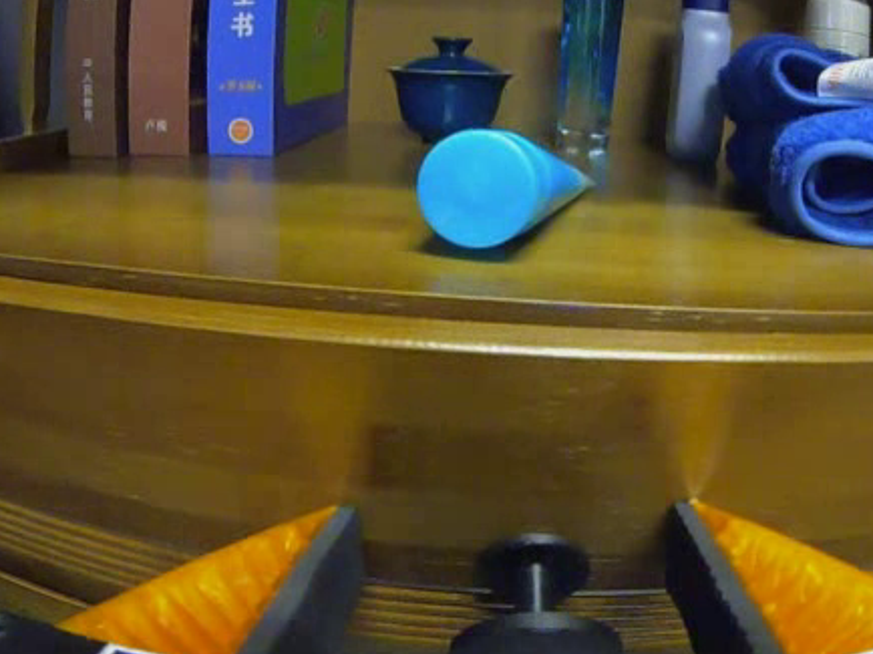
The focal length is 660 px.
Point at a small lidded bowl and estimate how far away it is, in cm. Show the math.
Pixel: (451, 87)
Edge pixels: (397, 100), (504, 71)
Size in pixels = √((504 − 397)² + (100 − 71)²) = 111 px
True size ≈ 6.4 cm
Depth = focal length × true size ÷ size in pixels = 660 × 6.4 ÷ 111 = 38.1 cm
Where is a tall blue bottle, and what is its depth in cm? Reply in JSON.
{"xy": [592, 49], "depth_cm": 36.8}
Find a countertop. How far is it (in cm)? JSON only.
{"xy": [224, 244], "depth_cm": 16.4}
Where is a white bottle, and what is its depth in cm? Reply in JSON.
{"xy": [701, 57], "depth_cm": 36.3}
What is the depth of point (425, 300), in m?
0.14
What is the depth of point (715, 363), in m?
0.13
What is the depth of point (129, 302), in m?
0.13
